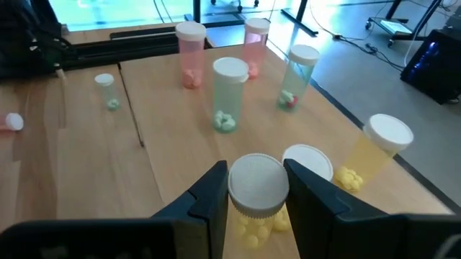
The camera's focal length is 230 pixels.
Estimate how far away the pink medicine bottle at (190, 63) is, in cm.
22.3
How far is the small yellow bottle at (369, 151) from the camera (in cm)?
14.9
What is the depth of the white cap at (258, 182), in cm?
9.5
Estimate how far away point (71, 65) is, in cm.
48.1
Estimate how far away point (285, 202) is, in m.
0.09
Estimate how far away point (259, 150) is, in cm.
20.4
